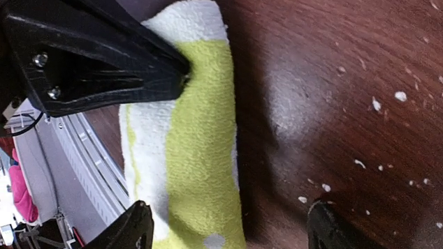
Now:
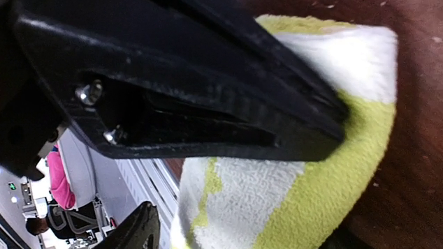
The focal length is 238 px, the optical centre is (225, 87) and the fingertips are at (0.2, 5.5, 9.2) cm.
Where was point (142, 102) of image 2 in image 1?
[74, 75]
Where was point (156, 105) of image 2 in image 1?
[82, 77]
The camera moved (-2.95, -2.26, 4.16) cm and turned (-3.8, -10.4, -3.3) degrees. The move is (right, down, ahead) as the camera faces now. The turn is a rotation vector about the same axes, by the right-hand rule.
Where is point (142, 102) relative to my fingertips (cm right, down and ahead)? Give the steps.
Same point in image 1: (74, 75)
Lens distortion: too large to triangulate
Depth by eye ≈ 7.6 cm
Right of the camera ≈ -2.8 cm
Down from the camera ≈ 0.5 cm
Offset = (right, down, depth) − fingertips = (-2.8, 0.5, 7.6) − (0.2, 5.5, 9.2) = (-3.0, -5.0, -1.6) cm
Between the fingers? no
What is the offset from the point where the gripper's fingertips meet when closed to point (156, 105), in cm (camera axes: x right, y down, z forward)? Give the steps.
Same point in image 1: (82, 77)
Lens distortion: large, but it mostly cancels out here
Corrected for the turn = (82, 77) rotated by (3.8, 10.4, 3.3) degrees = (136, 56)
Shift in y = 56 − 105 = -49 px
Pixels from centre = 56 − 87 = -31 px
Depth = (focal length × move down − pixels from centre × move ahead) ÷ shift = (238 × (-2.26) − (-31) × 4.16) ÷ (-49) = (-537.88 − (-128.96)) ÷ (-49) = -408.92 ÷ (-49) = 8.3 cm
Right of the camera = (x − centre x) × depth ÷ focal length = (156 − 225) × 8.3 ÷ 238 = -2.4 cm
Down from the camera = (y − centre y) × depth ÷ focal length = (105 − 87) × 8.3 ÷ 238 = 0.6 cm
Offset = (right, down, depth) − fingertips = (-2.4, 0.6, 8.3) − (0.2, 5.5, 9.2) = (-2.6, -4.9, -0.9) cm
Between the fingers? no
